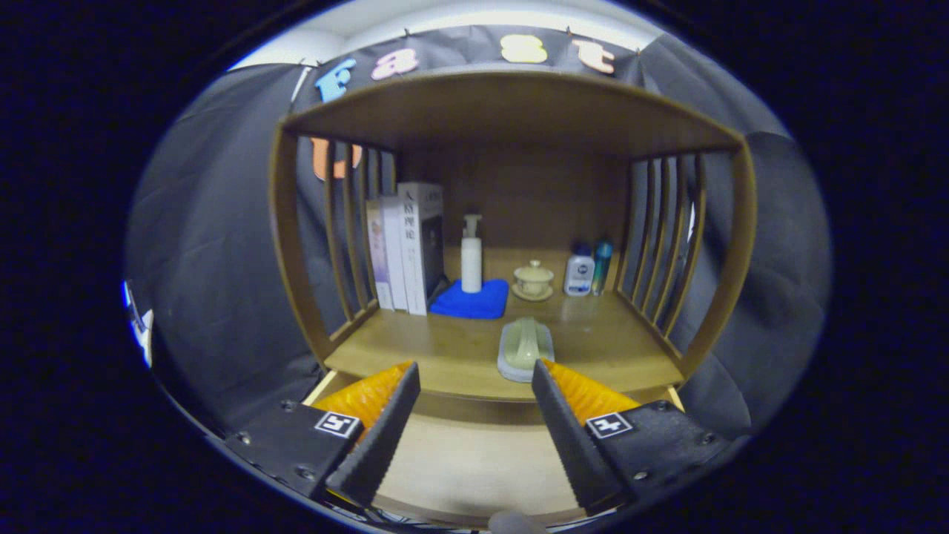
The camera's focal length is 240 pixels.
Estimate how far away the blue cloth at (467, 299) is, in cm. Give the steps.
Actual size ≈ 13.5 cm
Edges: (437, 299), (506, 299)
Apparent size = 506 - 437 = 69 px
Depth = focal length × actual size / apparent size = 240 × 13.5 / 69 = 47.0 cm
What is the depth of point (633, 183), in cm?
40.5
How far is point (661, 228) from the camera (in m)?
0.321
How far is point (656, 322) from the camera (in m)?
0.333
